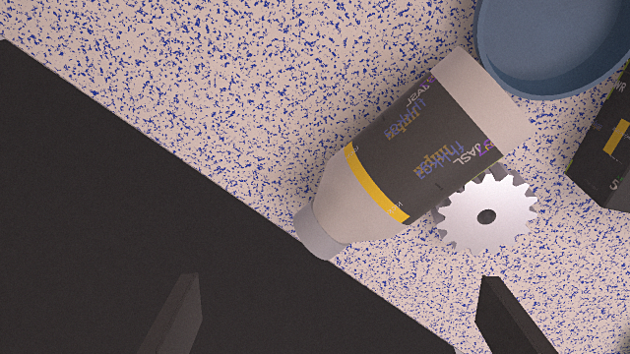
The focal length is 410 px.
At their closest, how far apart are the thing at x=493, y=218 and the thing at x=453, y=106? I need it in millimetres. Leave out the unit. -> 12
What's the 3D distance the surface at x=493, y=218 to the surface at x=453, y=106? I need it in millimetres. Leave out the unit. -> 90
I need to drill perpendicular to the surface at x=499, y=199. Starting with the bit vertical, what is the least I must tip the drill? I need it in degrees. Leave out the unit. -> 0
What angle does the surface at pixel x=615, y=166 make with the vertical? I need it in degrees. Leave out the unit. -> 0
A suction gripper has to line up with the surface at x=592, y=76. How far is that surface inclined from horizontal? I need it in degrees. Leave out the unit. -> 83
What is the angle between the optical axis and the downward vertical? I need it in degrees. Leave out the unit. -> 29
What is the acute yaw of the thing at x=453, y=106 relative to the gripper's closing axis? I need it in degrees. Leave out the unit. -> 46
